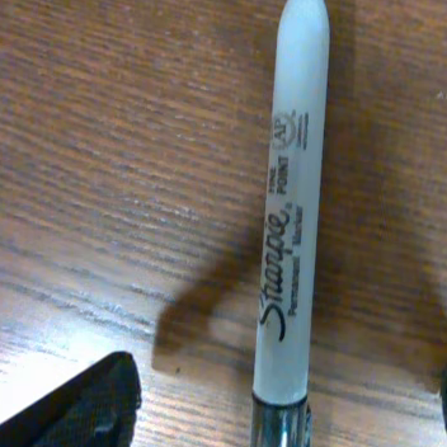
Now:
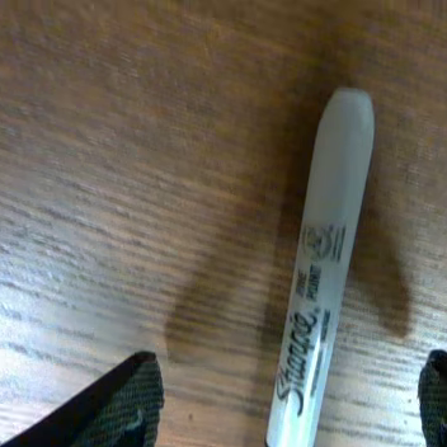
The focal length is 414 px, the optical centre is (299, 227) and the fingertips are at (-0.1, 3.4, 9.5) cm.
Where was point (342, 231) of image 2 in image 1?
[305, 118]
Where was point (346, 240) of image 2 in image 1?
[310, 126]
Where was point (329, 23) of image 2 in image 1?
out of view
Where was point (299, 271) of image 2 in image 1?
[270, 170]
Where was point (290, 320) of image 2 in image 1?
[266, 227]
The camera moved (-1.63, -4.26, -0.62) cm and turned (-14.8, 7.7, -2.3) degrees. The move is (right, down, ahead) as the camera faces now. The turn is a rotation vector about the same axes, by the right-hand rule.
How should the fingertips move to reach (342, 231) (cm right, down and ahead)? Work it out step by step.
Same point in image 1: (305, 118)
Lens distortion: small
Corrected for the turn = (305, 118) rotated by (14.8, -7.7, 2.3) degrees = (254, -10)
Parallax in y = -10 - 231 = -241 px
Pixels from centre = -10 - 227 = -237 px
Depth = (focal length * move down - pixels from centre * move ahead) / parallax = (414 * (-4.26) - (-237) * (-0.62)) / (-241) = (-1763.64 - 146.94) / (-241) = -1910.58 / (-241) = 7.9 cm
Right of the camera = (x - centre x) * depth / focal length = (342 - 299) * 7.9 / 414 = 0.8 cm
Down from the camera = (y - centre y) * depth / focal length = (231 - 227) * 7.9 / 414 = 0.1 cm
From the fingertips = (right, down, depth) - fingertips = (0.8, 0.1, 7.9) - (-0.1, 3.4, 9.5) = (0.9, -3.3, -1.6) cm
If I closed now, would that point be between the fingertips? no
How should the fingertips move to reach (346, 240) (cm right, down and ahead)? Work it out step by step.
Same point in image 1: (310, 126)
Lens distortion: small
Corrected for the turn = (310, 126) rotated by (14.8, -7.7, 2.3) degrees = (259, 1)
Parallax in y = 1 - 240 = -239 px
Pixels from centre = 1 - 227 = -226 px
Depth = (focal length * move down - pixels from centre * move ahead) / parallax = (414 * (-4.26) - (-226) * (-0.62)) / (-239) = (-1763.64 - 140.12) / (-239) = -1903.76 / (-239) = 8.0 cm
Right of the camera = (x - centre x) * depth / focal length = (346 - 299) * 8.0 / 414 = 0.9 cm
Down from the camera = (y - centre y) * depth / focal length = (240 - 227) * 8.0 / 414 = 0.3 cm
From the fingertips = (right, down, depth) - fingertips = (0.9, 0.3, 8.0) - (-0.1, 3.4, 9.5) = (1.0, -3.1, -1.5) cm
If I closed now, would that point be between the fingertips? no
